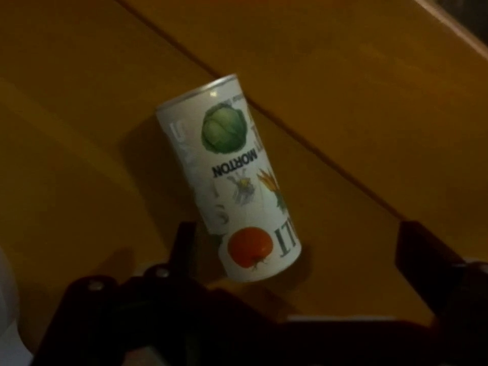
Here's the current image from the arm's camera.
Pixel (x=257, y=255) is 4.7 cm above the table.
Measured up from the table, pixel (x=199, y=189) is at 4.6 cm.
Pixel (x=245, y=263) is 4.7 cm above the table.
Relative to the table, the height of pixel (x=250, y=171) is 4.4 cm.
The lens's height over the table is 19.6 cm.
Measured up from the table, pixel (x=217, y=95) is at 4.6 cm.
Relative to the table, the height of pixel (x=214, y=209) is 4.7 cm.
